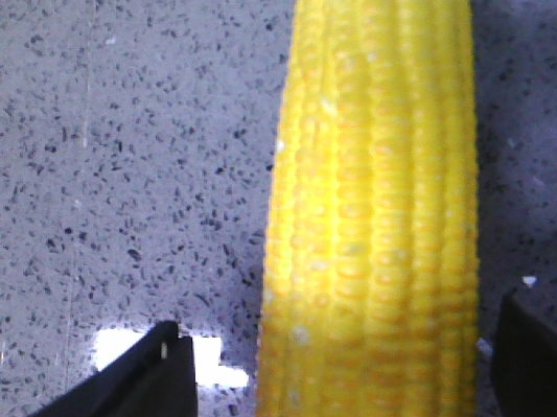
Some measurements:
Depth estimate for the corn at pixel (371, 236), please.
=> 99 mm from the camera.
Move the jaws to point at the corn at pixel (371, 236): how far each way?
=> 5 mm to the right and 32 mm up should do it.
